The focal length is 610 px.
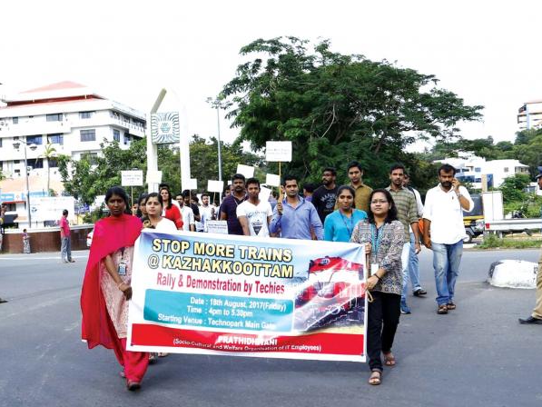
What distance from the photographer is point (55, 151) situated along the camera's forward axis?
6833 cm

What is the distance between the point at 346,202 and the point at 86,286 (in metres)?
2.64

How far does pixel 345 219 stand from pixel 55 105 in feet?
233

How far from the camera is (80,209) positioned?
5012 centimetres

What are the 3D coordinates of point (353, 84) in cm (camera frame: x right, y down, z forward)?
(380, -546, 2830)

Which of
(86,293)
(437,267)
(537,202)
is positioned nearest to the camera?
(86,293)

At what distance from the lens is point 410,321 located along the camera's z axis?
25.3 ft

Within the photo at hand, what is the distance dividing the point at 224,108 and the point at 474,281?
872 inches

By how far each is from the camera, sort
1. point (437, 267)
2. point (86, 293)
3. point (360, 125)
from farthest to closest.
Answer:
1. point (360, 125)
2. point (437, 267)
3. point (86, 293)

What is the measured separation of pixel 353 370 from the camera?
5619 millimetres

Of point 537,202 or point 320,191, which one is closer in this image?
point 320,191

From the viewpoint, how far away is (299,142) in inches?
1139

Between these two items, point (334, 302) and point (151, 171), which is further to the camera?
point (151, 171)

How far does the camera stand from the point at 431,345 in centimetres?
644

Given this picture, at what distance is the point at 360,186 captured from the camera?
8.08 meters

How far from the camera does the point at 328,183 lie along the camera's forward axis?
882 centimetres

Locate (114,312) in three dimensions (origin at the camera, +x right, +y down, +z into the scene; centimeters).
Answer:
(-139, 97, 536)

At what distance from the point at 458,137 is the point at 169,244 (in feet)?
84.5

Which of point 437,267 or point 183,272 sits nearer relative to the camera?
point 183,272

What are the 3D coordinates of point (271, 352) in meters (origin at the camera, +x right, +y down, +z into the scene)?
(0.01, 1.31, 5.37)

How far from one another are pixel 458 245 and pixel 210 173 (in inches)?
1665

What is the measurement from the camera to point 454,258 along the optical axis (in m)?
7.98

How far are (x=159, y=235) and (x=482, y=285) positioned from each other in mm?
6656
